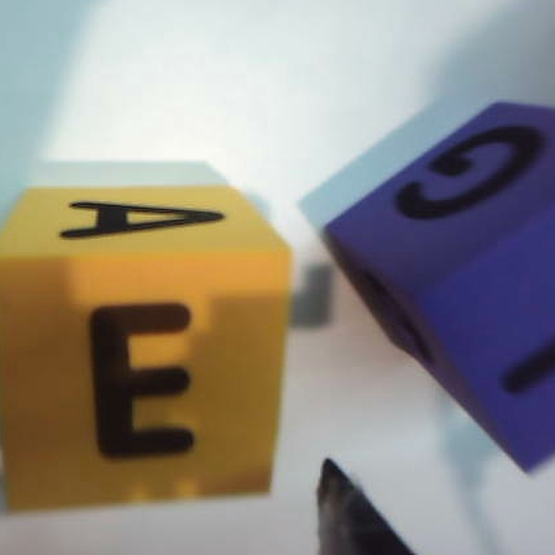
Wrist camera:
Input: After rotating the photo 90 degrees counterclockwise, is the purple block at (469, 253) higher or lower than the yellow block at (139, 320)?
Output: Higher
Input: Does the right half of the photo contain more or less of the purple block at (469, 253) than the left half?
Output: More
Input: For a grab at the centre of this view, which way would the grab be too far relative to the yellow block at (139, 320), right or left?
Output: Right
